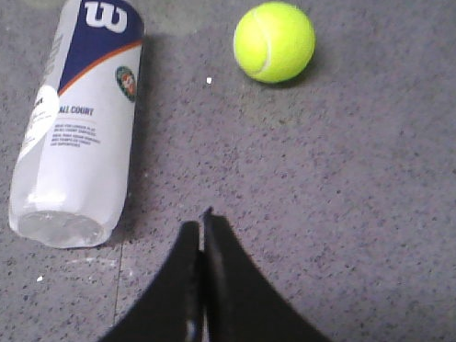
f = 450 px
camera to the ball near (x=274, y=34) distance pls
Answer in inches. 13.6 inches
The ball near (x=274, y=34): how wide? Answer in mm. 64 millimeters
